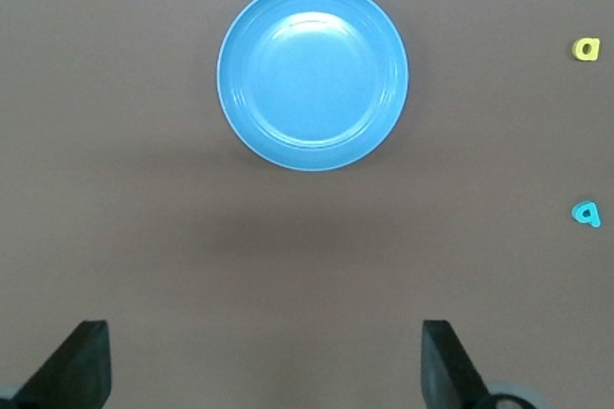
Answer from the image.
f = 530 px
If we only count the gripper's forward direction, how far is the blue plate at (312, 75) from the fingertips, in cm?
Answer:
About 41.1 centimeters
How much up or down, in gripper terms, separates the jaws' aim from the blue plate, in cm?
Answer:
8.6 centimeters up
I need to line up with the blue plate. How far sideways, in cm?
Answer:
2.2 centimeters right
